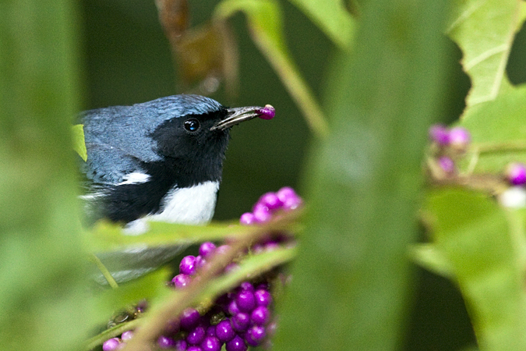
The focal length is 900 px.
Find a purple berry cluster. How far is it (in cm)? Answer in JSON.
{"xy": [231, 307], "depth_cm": 21.0}
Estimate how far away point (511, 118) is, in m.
0.187
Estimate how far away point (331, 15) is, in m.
0.197
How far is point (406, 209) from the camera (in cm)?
15.4
